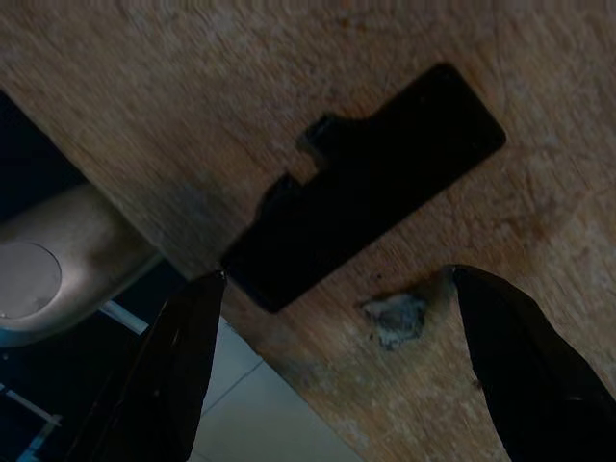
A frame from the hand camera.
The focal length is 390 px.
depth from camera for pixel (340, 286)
Roughly 0.122 m
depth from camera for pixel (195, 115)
Roughly 0.111 m
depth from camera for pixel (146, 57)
Roughly 0.107 m
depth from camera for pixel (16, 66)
Roughly 0.109 m
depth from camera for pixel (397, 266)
Roughly 0.119 m
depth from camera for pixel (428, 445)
Roughly 0.141 m
